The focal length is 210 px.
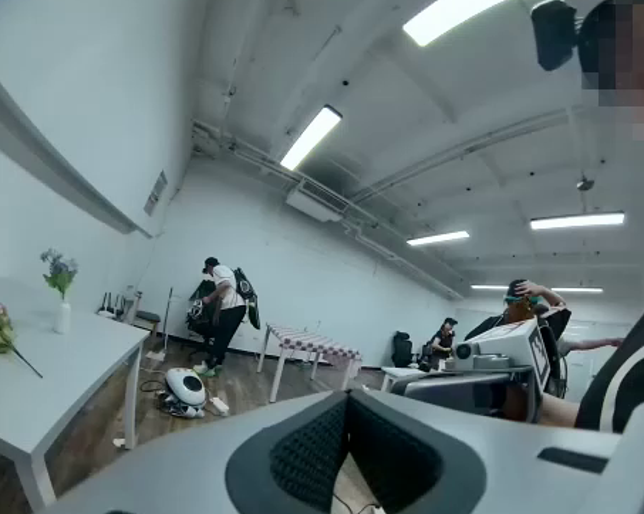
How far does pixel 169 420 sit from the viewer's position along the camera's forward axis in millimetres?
1138

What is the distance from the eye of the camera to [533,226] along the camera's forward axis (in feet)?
6.532

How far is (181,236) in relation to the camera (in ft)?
10.125

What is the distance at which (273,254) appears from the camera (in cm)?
375.6

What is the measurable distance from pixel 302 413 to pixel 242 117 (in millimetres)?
3296

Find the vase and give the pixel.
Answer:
(61, 314)

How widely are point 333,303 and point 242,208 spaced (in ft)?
7.856

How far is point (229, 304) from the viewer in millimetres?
2463

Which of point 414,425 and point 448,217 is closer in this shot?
point 414,425

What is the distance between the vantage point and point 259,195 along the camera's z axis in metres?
3.741

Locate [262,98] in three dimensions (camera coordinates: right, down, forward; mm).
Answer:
(-715, -1856, 2260)

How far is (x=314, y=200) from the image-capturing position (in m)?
3.476

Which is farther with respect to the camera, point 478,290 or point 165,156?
point 478,290

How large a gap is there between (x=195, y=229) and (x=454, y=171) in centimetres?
395.0

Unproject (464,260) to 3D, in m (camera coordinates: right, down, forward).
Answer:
(3.804, -0.005, 5.070)

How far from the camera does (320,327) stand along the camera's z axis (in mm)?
3933

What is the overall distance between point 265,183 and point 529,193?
4.312 meters

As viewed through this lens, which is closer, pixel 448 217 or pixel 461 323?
pixel 448 217
